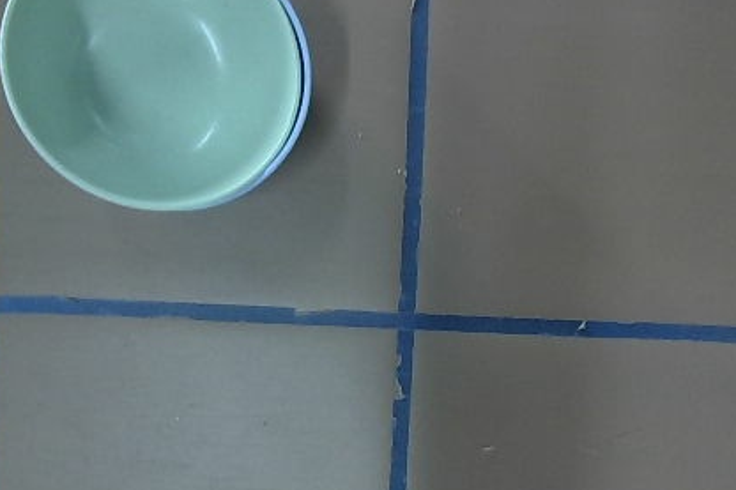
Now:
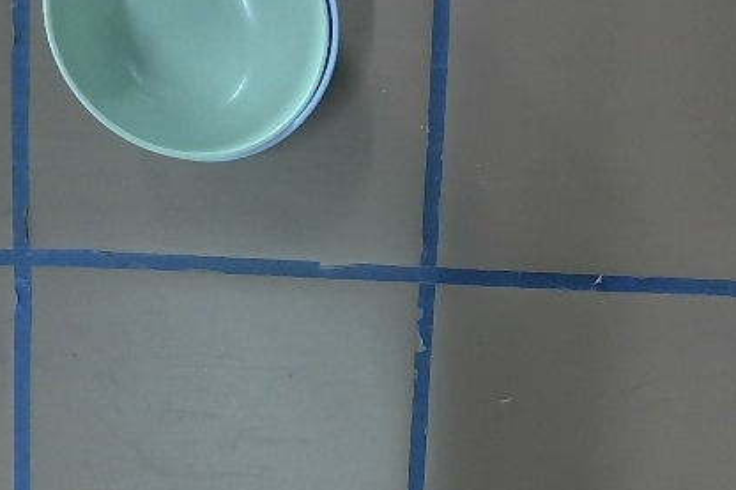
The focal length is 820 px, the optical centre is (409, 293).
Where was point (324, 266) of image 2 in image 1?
[299, 312]
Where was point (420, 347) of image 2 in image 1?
[398, 394]
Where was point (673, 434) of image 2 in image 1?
[658, 483]
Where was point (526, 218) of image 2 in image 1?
[506, 263]
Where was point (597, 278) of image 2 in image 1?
[580, 324]
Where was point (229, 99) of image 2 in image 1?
[198, 145]
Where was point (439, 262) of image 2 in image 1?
[418, 308]
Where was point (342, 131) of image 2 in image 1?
[316, 175]
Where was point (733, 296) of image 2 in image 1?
[718, 342]
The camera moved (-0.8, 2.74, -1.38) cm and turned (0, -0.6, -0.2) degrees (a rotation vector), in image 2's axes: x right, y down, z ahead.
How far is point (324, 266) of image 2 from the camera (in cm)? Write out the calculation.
In image 1: (299, 312)
Lens distortion: small
With the camera's turn undone = (299, 312) rotated by (0, 0.6, 0.2) degrees = (308, 312)
Shift in y = 312 - 266 = 46 px
Pixels from centre = 312 - 293 = 19 px
Depth = (focal length * move down - pixels from centre * move ahead) / shift = (820 * 2.74 - 19 * (-1.38)) / 46 = (2246.8 - (-26.22)) / 46 = 2273.02 / 46 = 49.4 cm
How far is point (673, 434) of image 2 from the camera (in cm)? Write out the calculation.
In image 1: (658, 483)
Lens distortion: small
With the camera's turn undone = (658, 483) rotated by (0, 0.6, 0.2) degrees = (667, 485)
Shift in y = 485 - 434 = 51 px
Pixels from centre = 485 - 293 = 192 px
Depth = (focal length * move down - pixels from centre * move ahead) / shift = (820 * 2.74 - 192 * (-1.38)) / 51 = (2246.8 - (-264.96)) / 51 = 2511.76 / 51 = 49.3 cm
